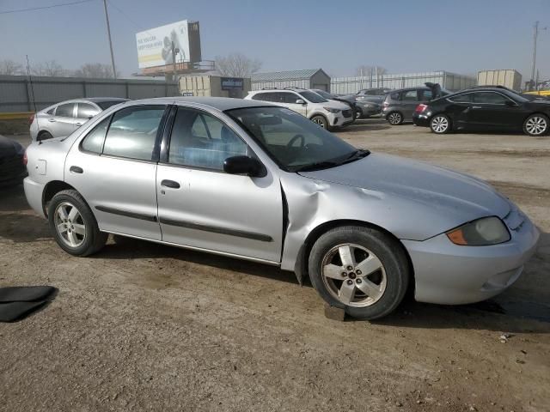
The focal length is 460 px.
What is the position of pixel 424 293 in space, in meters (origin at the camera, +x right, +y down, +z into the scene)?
(1.00, 0.59, 3.10)

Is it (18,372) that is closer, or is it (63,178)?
(18,372)

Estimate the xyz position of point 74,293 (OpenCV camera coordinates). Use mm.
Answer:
(-1663, 723, 3826)

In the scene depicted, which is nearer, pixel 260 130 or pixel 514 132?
pixel 260 130

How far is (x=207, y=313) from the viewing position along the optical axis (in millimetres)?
3451

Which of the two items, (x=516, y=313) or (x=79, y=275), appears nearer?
(x=516, y=313)

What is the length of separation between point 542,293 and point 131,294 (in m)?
3.31

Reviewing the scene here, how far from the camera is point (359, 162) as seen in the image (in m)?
3.95

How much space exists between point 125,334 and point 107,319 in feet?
0.96

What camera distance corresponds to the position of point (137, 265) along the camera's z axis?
14.4 feet

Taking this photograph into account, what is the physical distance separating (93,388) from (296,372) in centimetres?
116

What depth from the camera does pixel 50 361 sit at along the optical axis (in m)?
2.88

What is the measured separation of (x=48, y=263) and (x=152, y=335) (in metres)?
1.93

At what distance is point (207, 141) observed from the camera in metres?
3.86

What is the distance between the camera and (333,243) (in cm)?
324

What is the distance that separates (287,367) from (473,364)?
112 centimetres

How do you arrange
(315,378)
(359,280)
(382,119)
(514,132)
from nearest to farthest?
(315,378), (359,280), (514,132), (382,119)

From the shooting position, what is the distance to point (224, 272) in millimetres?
4188

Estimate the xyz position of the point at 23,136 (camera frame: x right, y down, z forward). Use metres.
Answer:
(-10.86, -2.99, 19.95)

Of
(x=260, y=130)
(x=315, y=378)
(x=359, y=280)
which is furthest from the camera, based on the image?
(x=260, y=130)

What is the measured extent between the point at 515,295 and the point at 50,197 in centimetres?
445

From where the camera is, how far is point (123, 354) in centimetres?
293

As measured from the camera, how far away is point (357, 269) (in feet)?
10.5
